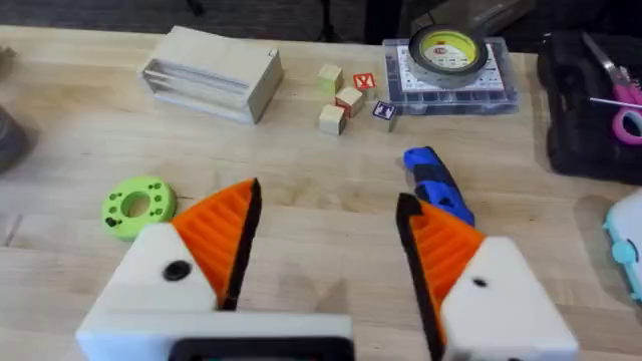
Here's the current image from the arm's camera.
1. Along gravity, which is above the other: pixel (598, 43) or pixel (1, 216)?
pixel (598, 43)
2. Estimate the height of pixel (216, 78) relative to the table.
about 43 millimetres
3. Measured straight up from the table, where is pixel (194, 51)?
about 53 millimetres
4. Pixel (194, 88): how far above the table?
about 18 millimetres
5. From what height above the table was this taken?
about 444 millimetres
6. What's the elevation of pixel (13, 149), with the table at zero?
about 17 millimetres
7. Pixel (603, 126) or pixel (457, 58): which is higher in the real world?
pixel (603, 126)
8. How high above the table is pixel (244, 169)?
about 0 millimetres
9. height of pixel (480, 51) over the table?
about 63 millimetres
